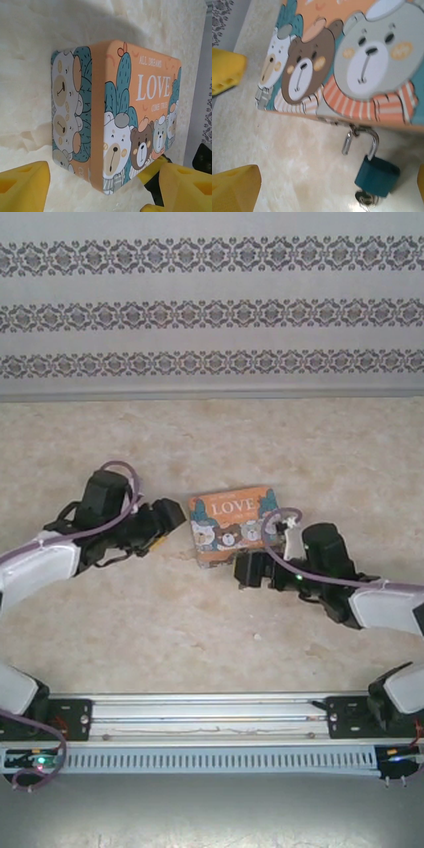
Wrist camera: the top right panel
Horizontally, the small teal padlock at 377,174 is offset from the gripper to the right.
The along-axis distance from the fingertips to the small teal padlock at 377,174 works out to 0.5 inches.
